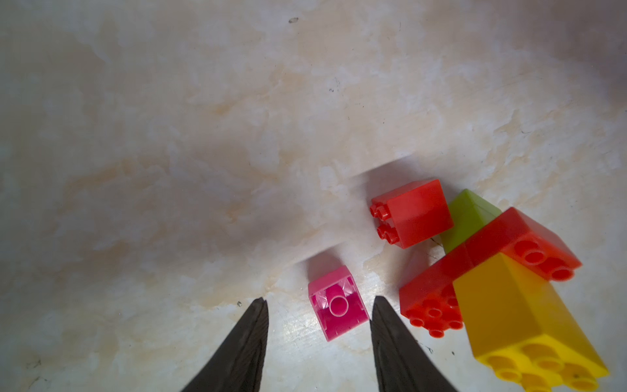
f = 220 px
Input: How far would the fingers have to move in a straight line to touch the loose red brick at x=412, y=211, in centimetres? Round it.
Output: 9 centimetres
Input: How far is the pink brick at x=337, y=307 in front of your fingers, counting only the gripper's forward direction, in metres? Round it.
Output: 0.04 metres
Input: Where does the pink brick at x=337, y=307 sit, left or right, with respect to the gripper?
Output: right
